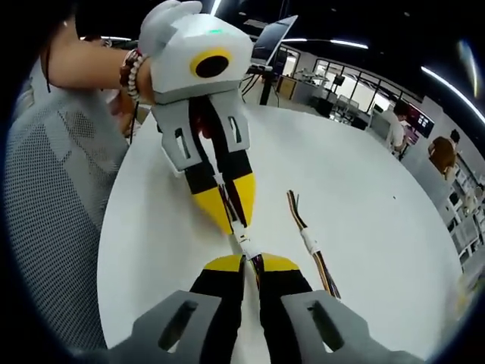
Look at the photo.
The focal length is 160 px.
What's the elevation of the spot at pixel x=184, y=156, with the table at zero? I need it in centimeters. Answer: The spot at pixel x=184, y=156 is 7.7 centimeters above the table.
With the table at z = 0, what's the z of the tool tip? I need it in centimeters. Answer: The fingertips are 3.0 centimeters off the table.
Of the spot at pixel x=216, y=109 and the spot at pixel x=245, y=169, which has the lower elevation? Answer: Of the spot at pixel x=216, y=109 and the spot at pixel x=245, y=169, the spot at pixel x=245, y=169 is lower.
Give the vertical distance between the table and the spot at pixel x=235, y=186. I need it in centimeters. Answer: Relative to the table, the height of the spot at pixel x=235, y=186 is 5.7 centimeters.
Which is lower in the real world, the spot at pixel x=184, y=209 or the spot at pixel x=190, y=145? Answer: Of the spot at pixel x=184, y=209 and the spot at pixel x=190, y=145, the spot at pixel x=184, y=209 is lower.
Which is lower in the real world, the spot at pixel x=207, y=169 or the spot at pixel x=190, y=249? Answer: Of the spot at pixel x=207, y=169 and the spot at pixel x=190, y=249, the spot at pixel x=190, y=249 is lower.
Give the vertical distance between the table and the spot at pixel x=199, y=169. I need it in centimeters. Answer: The spot at pixel x=199, y=169 is 6.9 centimeters above the table.
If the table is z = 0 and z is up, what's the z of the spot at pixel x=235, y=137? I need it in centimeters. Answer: The spot at pixel x=235, y=137 is 8.6 centimeters above the table.
